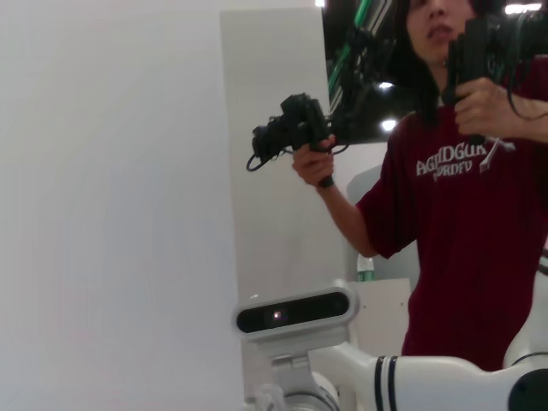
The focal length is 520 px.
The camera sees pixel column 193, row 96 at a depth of 79 cm.
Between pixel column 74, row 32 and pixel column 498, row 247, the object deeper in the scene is pixel column 498, row 247.
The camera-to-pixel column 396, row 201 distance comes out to 116 cm.
